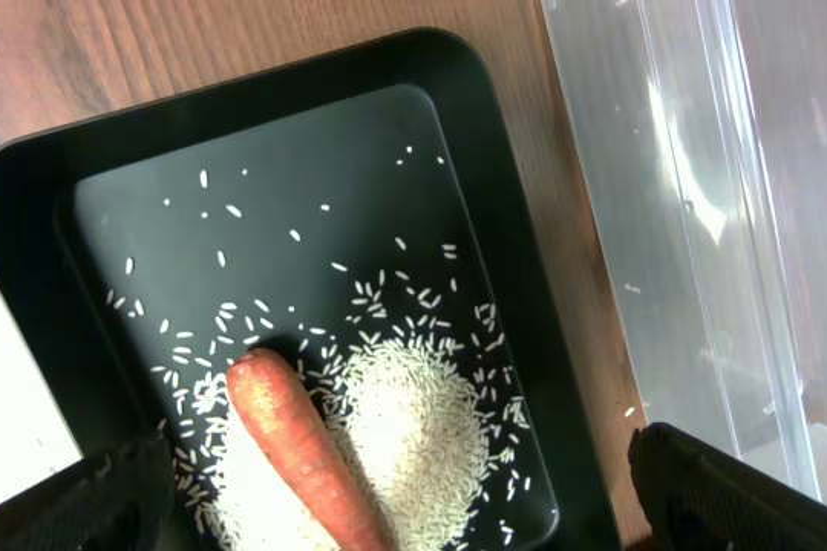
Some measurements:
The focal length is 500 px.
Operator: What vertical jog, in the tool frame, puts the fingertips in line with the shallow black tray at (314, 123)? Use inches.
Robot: up by 1.4
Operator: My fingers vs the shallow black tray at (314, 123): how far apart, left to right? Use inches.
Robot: left by 1.4
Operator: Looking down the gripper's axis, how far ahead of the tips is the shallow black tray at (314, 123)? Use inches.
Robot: 6.0
